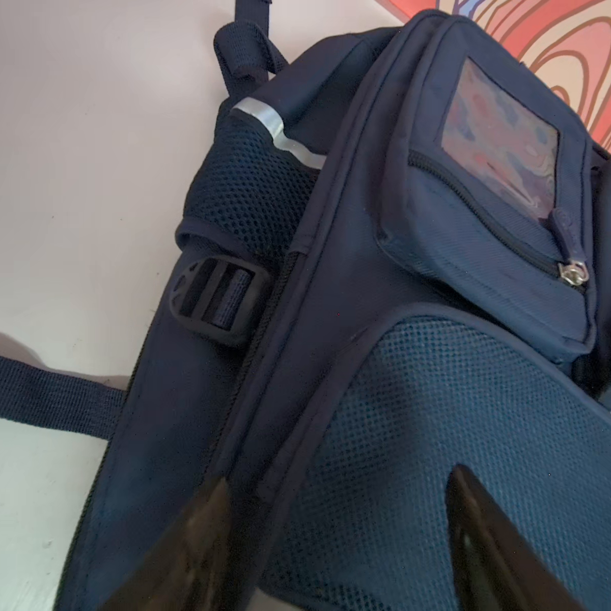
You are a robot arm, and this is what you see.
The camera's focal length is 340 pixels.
**With 12 o'clock as straight ahead, which is closer to the direction of the backpack seen at (443,291) for a viewer at the camera looking where it looks: 9 o'clock or 3 o'clock?**
3 o'clock

**Which side of the gripper, right or left, faces away from the black buckle in the camera image?**
right

